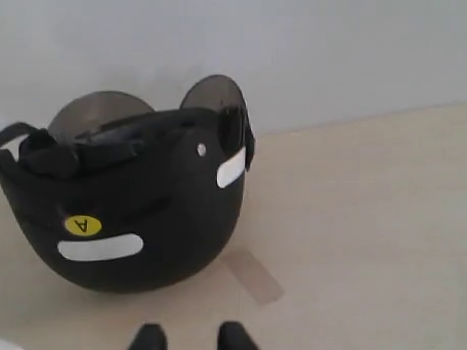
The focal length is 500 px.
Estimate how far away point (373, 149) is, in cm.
58.9
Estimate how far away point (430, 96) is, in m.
0.616
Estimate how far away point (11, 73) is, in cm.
64.6
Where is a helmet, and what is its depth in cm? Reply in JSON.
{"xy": [129, 219], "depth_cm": 36.1}
